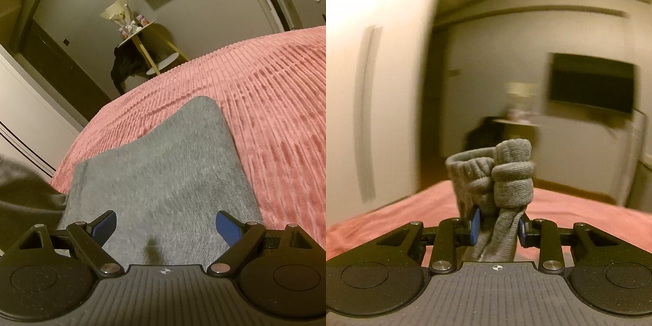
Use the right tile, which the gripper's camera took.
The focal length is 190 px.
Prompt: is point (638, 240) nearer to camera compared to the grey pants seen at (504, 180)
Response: No

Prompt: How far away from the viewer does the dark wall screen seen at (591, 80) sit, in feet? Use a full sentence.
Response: From the viewpoint of this photo, the dark wall screen seen at (591, 80) is 5 ft away.

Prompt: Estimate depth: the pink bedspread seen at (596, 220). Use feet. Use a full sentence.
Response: From the viewpoint of this photo, the pink bedspread seen at (596, 220) is 2 ft away.

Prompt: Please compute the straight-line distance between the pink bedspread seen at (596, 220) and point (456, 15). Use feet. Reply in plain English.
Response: Straight-line distance, the pink bedspread seen at (596, 220) to point (456, 15): 10 ft.

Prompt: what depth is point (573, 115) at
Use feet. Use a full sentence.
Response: The z-distance from the camera to point (573, 115) is 6 ft.

